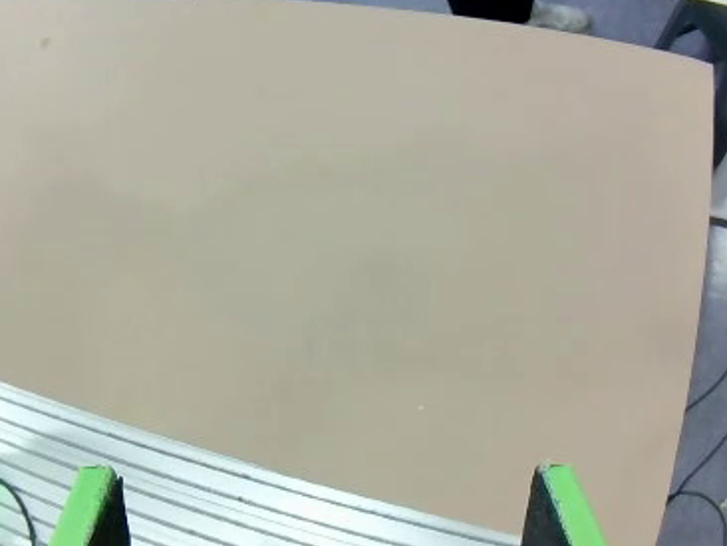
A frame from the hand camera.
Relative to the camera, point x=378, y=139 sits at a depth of 33.4 in.
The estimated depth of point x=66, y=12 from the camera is 39.7 in.
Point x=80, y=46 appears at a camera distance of 38.5 in.
